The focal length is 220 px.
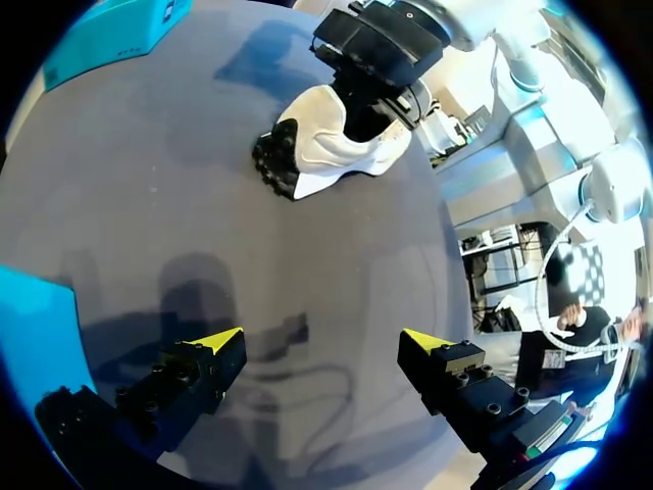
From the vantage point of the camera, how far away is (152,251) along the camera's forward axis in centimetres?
15.0

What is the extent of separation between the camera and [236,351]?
0.087 meters

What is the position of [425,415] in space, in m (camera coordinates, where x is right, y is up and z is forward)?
(0.179, -0.294, 0.265)

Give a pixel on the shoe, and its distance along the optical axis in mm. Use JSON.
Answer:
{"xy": [337, 138], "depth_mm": 185}

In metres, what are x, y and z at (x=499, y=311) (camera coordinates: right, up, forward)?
(1.628, -0.580, 1.459)

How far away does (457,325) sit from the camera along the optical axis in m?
0.360

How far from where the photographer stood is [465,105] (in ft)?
6.505

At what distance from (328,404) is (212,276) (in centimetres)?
18.3

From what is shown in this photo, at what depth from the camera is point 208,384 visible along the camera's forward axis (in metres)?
0.060

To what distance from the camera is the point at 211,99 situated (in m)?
0.211

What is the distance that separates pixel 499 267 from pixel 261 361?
9.126 feet

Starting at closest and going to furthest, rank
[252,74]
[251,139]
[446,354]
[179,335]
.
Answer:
[446,354], [179,335], [251,139], [252,74]

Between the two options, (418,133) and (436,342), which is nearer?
(436,342)

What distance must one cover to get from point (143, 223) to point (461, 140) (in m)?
2.695

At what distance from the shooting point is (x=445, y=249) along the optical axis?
1.275ft

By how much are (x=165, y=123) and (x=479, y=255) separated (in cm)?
166.3

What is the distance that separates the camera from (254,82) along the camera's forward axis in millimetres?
255

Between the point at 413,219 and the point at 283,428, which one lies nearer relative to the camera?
the point at 283,428
